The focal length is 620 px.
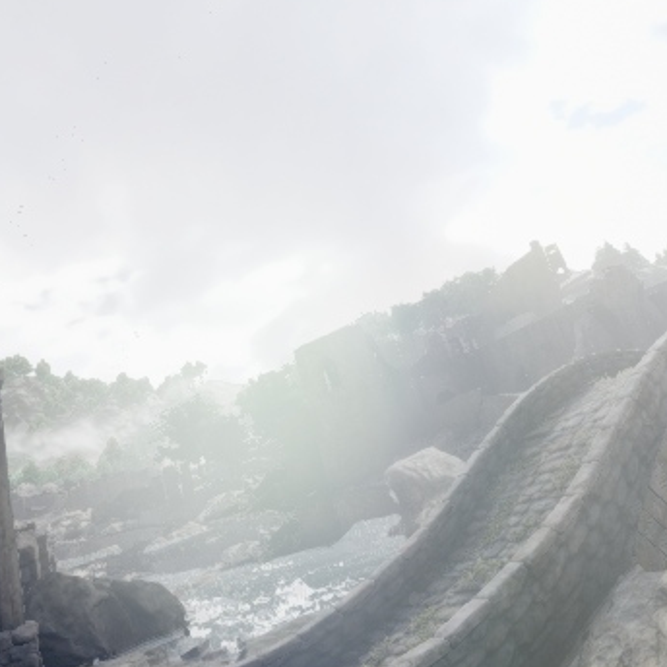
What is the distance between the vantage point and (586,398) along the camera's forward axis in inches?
536

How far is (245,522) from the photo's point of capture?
176 ft

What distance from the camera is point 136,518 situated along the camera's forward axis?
81747 millimetres

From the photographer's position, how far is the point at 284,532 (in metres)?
45.8

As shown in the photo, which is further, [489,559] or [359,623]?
[359,623]

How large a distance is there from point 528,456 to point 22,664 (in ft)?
29.1

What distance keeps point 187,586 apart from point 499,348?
29.4m

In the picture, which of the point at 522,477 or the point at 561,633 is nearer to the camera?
the point at 561,633

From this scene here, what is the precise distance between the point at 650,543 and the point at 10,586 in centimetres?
936

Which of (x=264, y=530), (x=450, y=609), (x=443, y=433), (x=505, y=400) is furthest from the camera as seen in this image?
(x=264, y=530)

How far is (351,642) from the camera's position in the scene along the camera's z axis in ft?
35.4

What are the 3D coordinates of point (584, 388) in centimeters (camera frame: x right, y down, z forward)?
(605, 128, 1446)

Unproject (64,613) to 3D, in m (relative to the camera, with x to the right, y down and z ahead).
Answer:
(-6.48, 6.79, 17.54)

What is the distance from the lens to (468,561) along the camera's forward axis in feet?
36.5

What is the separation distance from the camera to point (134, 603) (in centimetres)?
1820

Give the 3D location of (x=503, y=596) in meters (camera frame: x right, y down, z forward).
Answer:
(2.13, 3.15, 7.86)

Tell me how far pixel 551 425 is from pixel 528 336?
37.9 meters

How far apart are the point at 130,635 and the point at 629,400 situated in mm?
14325

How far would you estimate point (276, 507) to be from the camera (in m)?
55.3

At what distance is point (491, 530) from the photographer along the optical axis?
1131 cm

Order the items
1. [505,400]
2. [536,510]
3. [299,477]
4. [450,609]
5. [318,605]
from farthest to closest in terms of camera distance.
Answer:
[299,477], [505,400], [318,605], [536,510], [450,609]

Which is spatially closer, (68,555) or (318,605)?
(318,605)

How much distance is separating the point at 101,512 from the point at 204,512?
1086 inches
